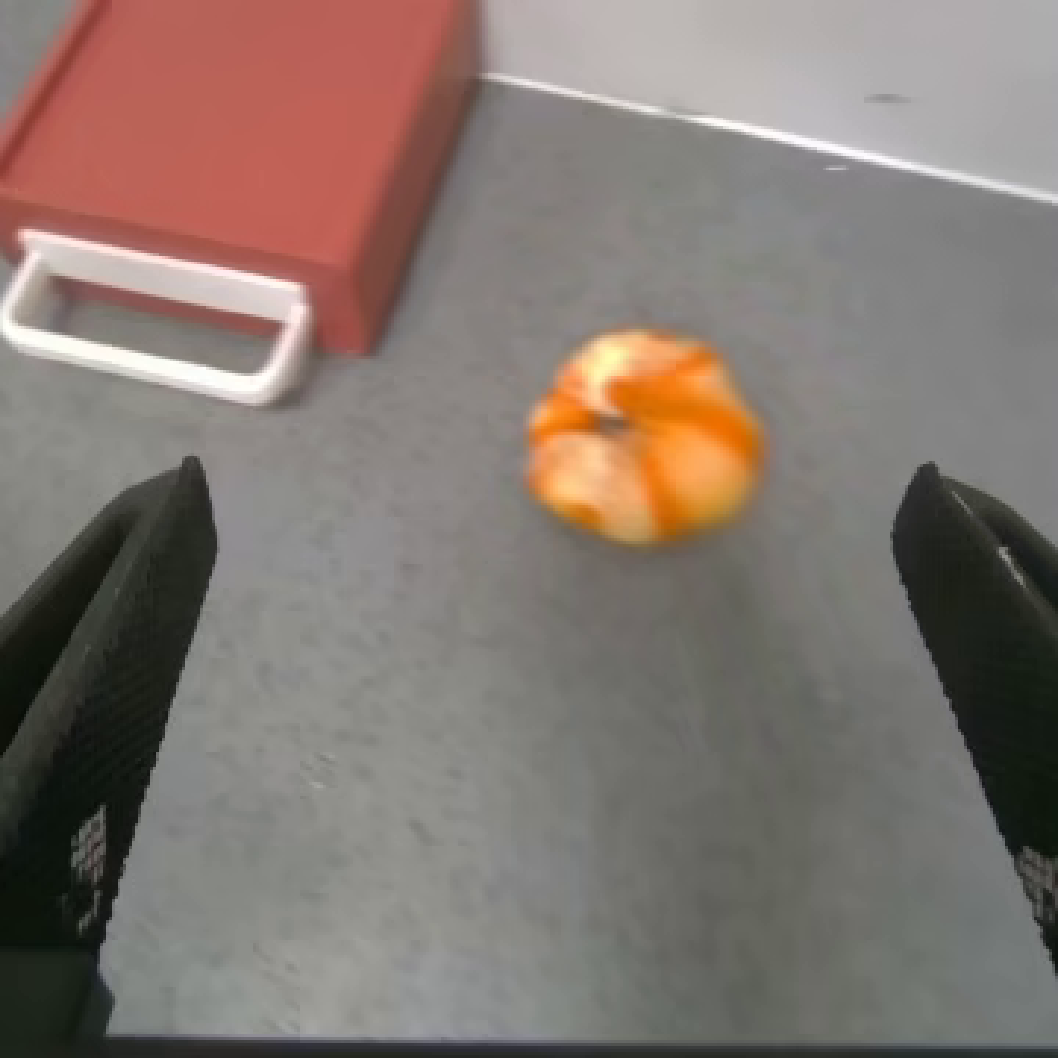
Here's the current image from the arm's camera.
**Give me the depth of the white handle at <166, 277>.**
approx. 459 mm

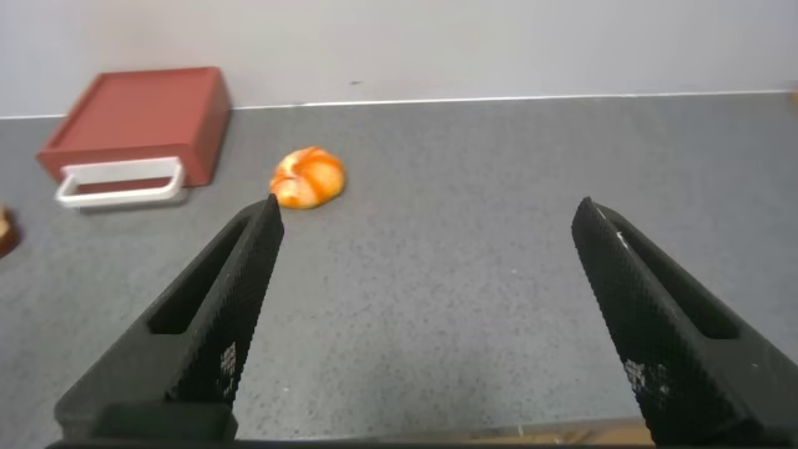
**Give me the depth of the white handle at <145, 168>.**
approx. 545 mm

